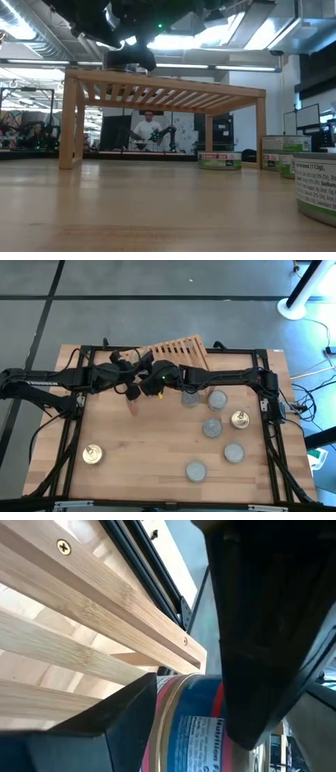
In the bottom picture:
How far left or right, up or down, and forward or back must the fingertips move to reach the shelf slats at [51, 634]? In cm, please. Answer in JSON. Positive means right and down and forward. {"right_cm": -8.3, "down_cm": -2.1, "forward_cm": 1.4}
